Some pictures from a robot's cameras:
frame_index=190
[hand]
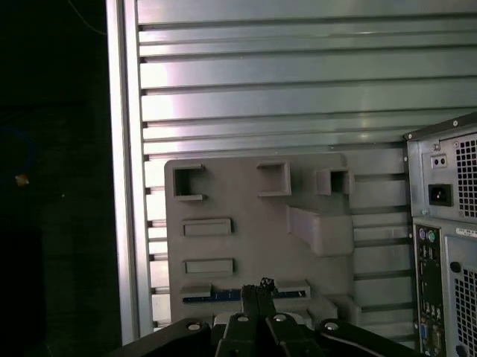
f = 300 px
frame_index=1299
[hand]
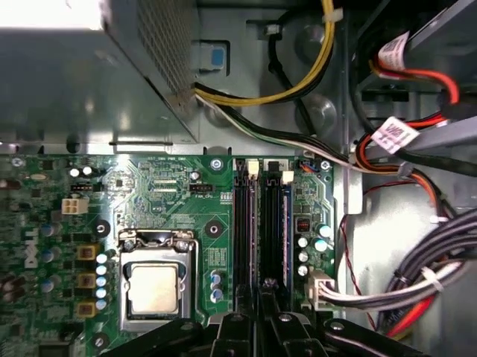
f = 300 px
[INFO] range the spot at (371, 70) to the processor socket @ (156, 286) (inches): 8
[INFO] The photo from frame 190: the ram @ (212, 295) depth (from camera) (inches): 13
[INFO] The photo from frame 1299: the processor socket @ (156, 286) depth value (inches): 8
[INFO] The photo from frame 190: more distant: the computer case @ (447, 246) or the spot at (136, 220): spot at (136, 220)
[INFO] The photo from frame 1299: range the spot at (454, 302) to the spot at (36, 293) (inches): 12
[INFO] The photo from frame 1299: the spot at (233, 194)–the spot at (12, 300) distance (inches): 6
